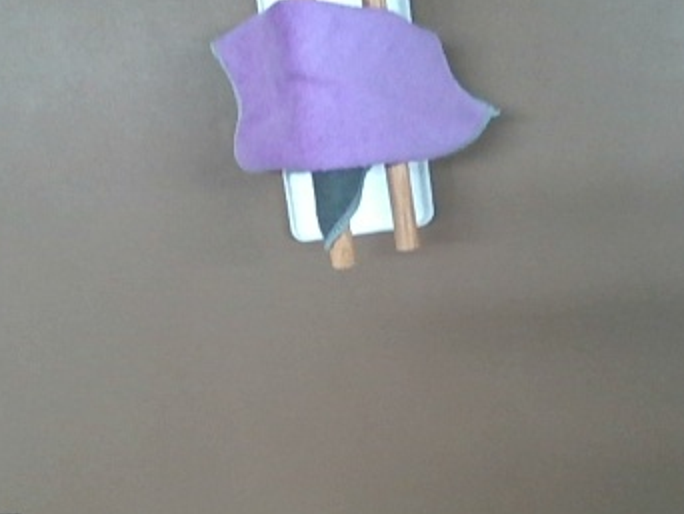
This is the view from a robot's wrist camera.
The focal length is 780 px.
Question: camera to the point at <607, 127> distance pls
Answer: 57.0 centimetres

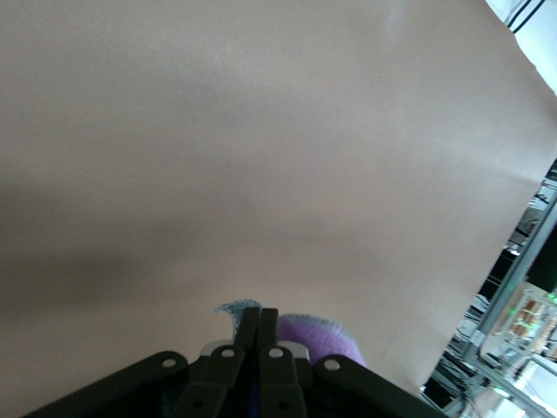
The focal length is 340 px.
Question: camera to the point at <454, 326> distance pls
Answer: 127.5 centimetres

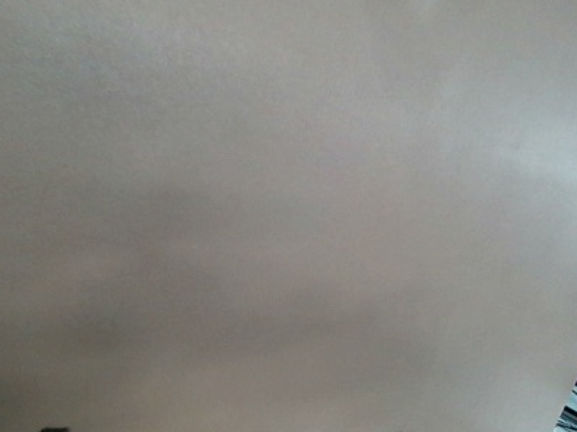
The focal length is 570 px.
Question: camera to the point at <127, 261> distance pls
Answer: 37.1 centimetres

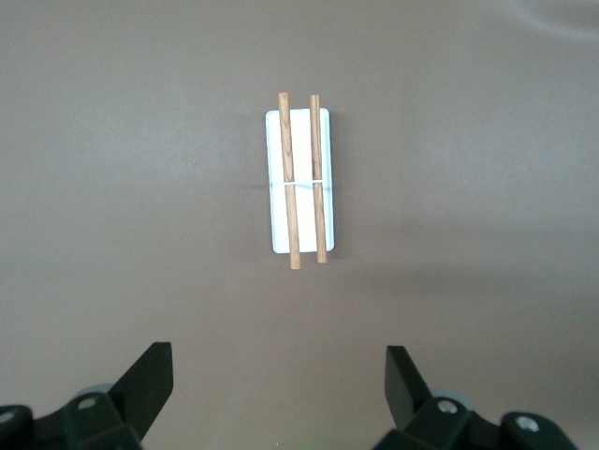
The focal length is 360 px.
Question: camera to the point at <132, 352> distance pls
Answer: 66.1 centimetres

